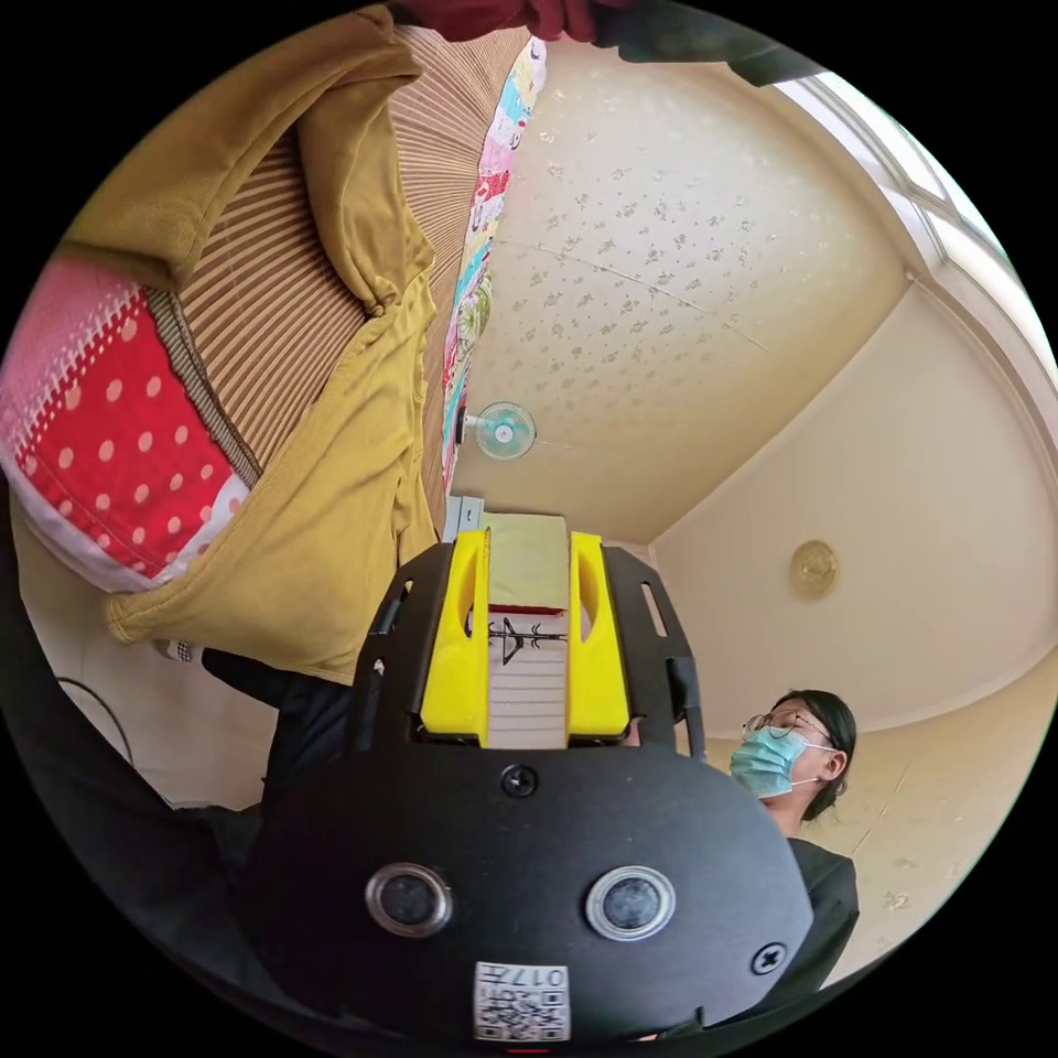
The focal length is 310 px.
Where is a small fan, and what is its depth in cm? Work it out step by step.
Location: (505, 431)
Edge pixels: (492, 458), (500, 402)
Span in the image = sqrt((500 - 492)**2 + (458 - 402)**2) = 57 px
Actual span ~ 52.7 cm
Distance = focal length * actual span / span in the image = 310 * 52.7 / 57 = 286.6 cm
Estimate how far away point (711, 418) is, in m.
3.073
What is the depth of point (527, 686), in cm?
404.7
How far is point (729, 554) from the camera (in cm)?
386.4
